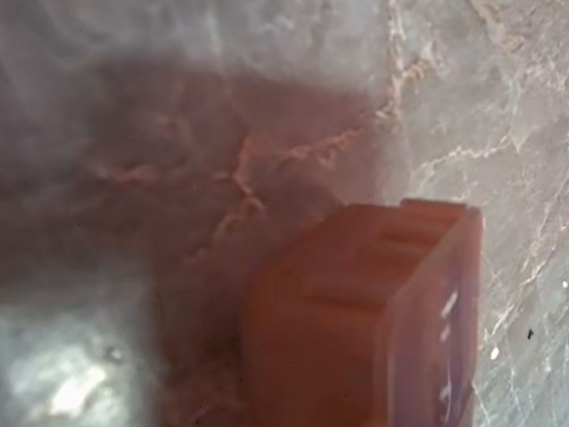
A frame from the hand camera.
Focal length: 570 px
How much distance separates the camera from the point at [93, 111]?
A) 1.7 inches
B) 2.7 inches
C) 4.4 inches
B)
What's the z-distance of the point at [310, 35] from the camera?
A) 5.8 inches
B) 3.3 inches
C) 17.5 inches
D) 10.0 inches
B)
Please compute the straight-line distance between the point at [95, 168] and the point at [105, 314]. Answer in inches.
0.6 inches
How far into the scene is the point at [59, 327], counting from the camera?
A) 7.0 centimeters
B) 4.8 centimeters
A)
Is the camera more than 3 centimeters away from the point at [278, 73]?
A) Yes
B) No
A)
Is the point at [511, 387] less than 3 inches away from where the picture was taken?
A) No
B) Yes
A)
